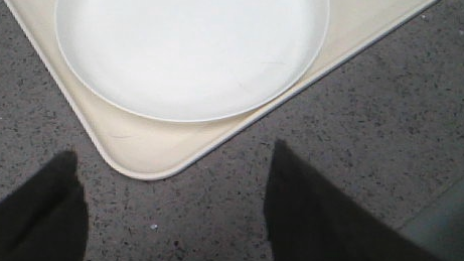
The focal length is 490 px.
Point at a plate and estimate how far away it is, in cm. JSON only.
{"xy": [193, 9], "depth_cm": 35.2}
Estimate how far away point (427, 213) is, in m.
0.272
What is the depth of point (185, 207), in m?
0.282
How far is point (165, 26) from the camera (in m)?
0.346
